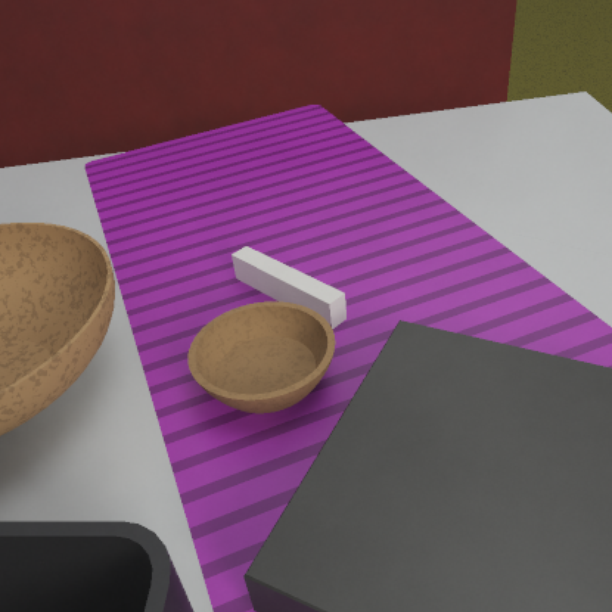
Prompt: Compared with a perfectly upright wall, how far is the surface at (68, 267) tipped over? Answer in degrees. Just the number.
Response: 35

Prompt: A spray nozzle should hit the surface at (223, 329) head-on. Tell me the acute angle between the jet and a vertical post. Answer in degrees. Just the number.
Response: 67

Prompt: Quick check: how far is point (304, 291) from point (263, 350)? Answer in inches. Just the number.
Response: 1.7

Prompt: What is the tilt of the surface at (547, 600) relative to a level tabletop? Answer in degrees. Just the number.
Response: 0

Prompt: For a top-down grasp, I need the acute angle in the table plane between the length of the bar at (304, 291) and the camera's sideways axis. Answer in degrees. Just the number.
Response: 45

